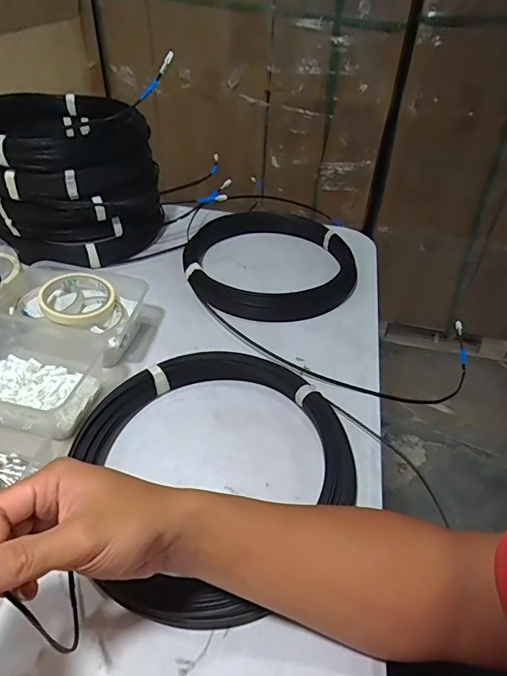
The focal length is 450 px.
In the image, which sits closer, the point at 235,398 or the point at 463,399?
the point at 235,398

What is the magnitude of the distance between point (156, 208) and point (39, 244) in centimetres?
21.8

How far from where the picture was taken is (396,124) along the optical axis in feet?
4.151

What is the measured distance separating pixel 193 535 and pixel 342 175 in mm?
1238

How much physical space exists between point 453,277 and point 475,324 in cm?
22.7

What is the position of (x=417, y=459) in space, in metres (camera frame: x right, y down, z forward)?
(0.485, 0.359, 1.327)

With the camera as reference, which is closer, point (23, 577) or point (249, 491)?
point (23, 577)

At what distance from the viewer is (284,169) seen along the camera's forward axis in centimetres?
138.0

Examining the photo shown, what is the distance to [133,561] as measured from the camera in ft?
0.864

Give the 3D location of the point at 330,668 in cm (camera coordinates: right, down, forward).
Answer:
(6.0, 25.8, 34.9)

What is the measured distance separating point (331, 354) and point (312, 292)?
0.102 metres

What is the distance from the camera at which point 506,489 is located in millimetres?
1244

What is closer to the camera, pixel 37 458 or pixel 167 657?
pixel 167 657

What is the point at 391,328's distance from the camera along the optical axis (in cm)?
167.5

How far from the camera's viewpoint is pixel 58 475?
281 millimetres

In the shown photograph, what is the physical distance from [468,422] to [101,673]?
134.6 centimetres

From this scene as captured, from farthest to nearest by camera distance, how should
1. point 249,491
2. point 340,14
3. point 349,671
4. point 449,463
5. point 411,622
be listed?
point 449,463 > point 340,14 > point 249,491 > point 349,671 > point 411,622

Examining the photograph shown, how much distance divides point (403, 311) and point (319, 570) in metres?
1.379

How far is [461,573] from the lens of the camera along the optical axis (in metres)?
0.322

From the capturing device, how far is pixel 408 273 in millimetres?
1446

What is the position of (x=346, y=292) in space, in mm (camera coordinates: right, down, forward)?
(144, -70, 694)

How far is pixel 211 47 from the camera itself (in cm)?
122.1

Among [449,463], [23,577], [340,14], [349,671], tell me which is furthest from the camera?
[449,463]
